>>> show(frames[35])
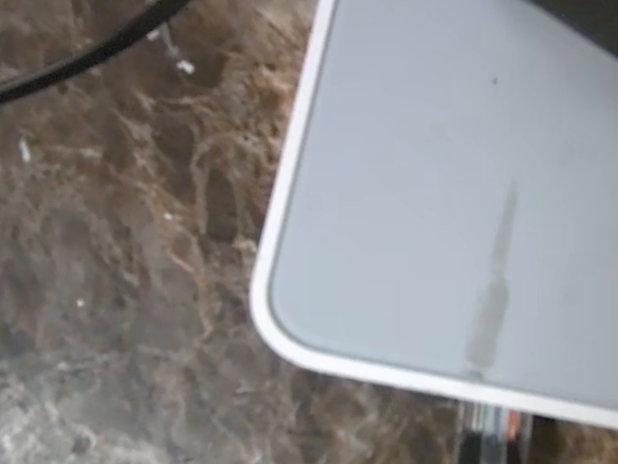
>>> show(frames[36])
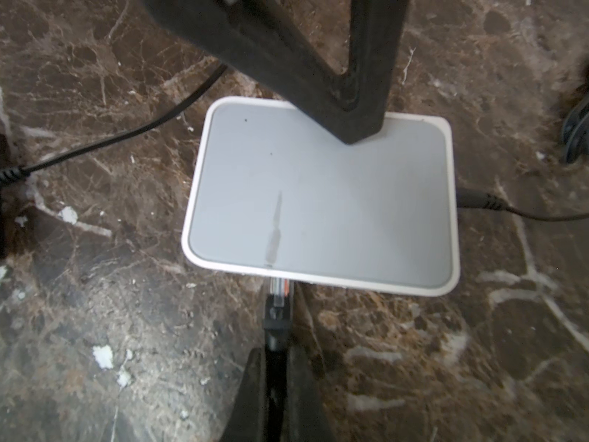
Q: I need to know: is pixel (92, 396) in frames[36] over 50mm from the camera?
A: Yep
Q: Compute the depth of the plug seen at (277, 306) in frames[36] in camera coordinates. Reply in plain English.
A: Its depth is about 95mm.
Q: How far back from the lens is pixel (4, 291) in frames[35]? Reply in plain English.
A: The camera is 128mm from pixel (4, 291) in frames[35].
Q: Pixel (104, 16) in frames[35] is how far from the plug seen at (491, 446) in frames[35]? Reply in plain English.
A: 107mm or so.
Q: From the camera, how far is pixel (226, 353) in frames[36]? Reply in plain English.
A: 103mm from the camera.
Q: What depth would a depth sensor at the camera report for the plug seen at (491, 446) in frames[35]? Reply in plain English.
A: About 90mm from the camera.
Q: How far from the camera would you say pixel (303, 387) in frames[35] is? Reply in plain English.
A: Roughly 111mm.
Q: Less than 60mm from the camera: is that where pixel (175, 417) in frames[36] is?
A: Nope
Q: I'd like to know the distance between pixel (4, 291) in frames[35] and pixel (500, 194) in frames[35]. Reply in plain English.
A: roughly 91mm
